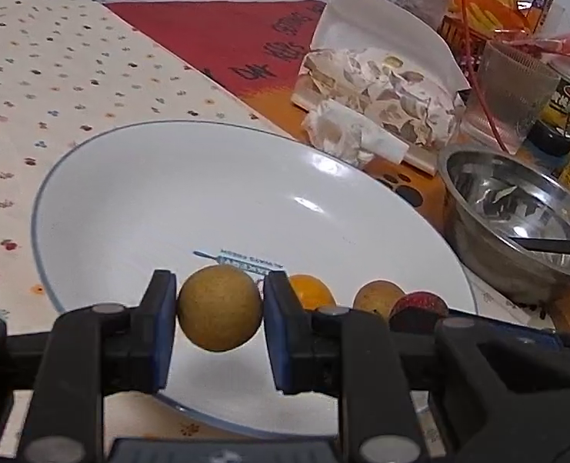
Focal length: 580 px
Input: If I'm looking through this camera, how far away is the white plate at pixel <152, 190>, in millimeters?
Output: 290 millimeters.
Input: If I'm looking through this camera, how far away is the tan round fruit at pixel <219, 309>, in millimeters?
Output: 143 millimeters.
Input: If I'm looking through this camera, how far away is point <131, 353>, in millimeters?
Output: 102 millimeters.
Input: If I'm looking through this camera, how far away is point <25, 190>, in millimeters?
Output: 281 millimeters.
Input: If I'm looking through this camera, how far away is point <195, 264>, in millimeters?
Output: 276 millimeters.
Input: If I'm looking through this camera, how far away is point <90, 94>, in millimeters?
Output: 383 millimeters.
